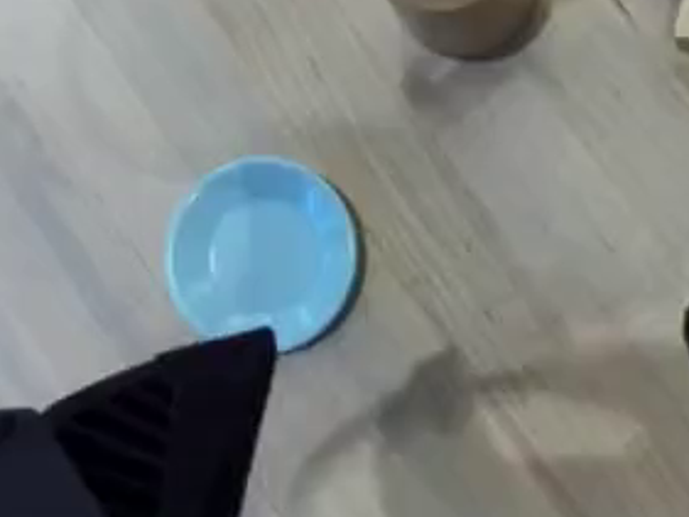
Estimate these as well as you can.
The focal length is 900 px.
<question>How far apart are point [680, 199] and the light blue plate at [263, 253] in real space, point to point? Tell me briefly.</question>
<answer>~16.7 cm</answer>
<question>Depth of point [680, 199] from the viewer? Tell me briefly.</question>
<answer>Point [680, 199] sits about 33.0 cm away.</answer>
<question>depth of the light blue plate at [263, 253]
Tell me briefly.</question>
<answer>About 37.1 cm.</answer>
<question>Which has the larger depth value, point [94, 182] or point [616, 243]? Tell me briefly.</question>
<answer>I think point [94, 182].</answer>
<question>Depth to point [589, 324], please. Tell me briefly.</question>
<answer>Around 33.7 cm.</answer>
<question>What's the camera depth reading for point [646, 305]? Tell me briefly.</question>
<answer>The camera is 33.1 cm from point [646, 305].</answer>
